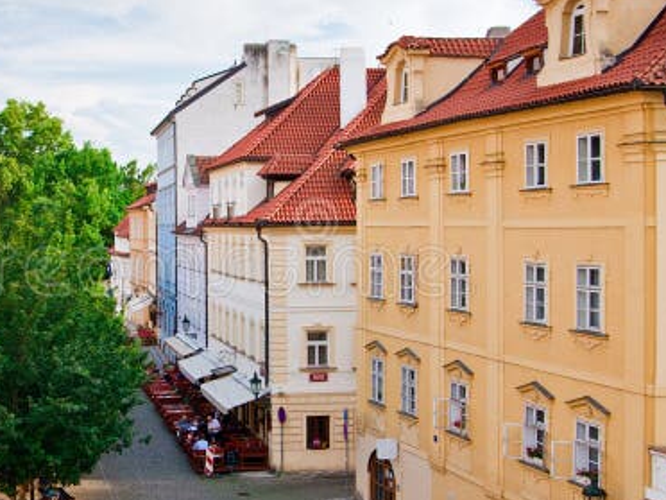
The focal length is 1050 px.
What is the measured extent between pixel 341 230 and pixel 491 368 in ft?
35.6

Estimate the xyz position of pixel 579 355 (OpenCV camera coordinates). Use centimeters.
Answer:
(436, 189, 1944)

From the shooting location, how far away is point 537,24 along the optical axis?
24.9 metres

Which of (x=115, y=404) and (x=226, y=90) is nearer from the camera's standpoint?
(x=115, y=404)

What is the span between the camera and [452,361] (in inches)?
946

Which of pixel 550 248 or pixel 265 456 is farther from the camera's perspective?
pixel 265 456

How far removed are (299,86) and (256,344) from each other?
2132cm

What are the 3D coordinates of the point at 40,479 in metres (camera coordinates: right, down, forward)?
(-7.05, 5.55, 24.69)

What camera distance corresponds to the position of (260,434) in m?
35.8

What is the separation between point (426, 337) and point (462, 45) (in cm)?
732

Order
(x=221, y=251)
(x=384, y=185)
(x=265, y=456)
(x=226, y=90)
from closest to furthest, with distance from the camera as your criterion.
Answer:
(x=384, y=185) → (x=265, y=456) → (x=221, y=251) → (x=226, y=90)

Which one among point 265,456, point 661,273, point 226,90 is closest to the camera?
point 661,273

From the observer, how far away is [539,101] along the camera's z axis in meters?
19.8

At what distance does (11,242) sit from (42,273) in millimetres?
1194

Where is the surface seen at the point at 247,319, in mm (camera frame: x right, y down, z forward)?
(-2876, 2354, 35237)

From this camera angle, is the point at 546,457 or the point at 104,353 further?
the point at 104,353

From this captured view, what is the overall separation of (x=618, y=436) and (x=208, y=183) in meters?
29.2

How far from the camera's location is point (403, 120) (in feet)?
87.7

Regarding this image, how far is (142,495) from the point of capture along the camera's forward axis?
2954 cm

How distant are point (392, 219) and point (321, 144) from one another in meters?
11.1

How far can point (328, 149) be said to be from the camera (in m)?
35.3

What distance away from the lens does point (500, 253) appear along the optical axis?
21.9 meters

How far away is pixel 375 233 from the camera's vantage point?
28.1m
